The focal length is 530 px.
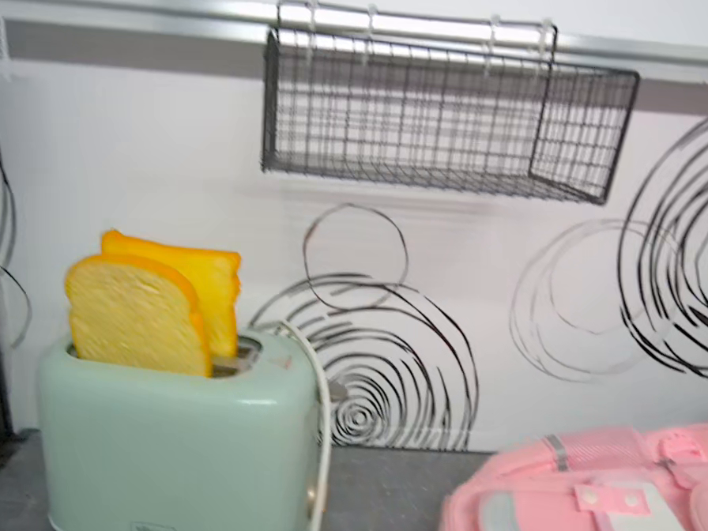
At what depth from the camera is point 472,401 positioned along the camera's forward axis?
2.169 feet

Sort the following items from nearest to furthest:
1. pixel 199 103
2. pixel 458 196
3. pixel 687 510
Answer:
pixel 687 510
pixel 199 103
pixel 458 196

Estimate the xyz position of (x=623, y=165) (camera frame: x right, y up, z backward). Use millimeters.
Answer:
(299, 99, -630)

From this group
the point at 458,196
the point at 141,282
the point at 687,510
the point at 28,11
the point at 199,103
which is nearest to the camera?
the point at 141,282

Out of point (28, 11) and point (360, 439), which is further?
point (360, 439)

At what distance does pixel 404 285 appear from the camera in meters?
0.635

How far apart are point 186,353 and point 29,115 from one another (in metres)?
0.337

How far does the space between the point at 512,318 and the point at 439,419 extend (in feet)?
0.481

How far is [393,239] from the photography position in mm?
625

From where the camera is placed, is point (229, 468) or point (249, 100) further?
point (249, 100)

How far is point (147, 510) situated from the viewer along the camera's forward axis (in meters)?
0.391

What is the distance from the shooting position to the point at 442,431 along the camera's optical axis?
0.663m

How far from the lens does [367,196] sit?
0.615 meters

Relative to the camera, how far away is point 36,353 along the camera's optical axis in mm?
598

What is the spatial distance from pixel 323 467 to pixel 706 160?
0.539 m

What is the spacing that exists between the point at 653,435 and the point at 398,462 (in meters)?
0.262

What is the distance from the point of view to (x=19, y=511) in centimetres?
45.2

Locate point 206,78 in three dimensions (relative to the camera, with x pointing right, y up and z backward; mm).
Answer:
(-153, 175, -565)

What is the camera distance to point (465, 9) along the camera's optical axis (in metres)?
0.571

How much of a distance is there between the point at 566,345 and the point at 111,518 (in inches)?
21.14

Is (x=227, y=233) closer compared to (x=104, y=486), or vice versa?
(x=104, y=486)

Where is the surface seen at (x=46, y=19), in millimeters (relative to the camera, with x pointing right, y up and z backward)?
(-276, 202, -492)

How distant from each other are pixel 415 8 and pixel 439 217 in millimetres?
199
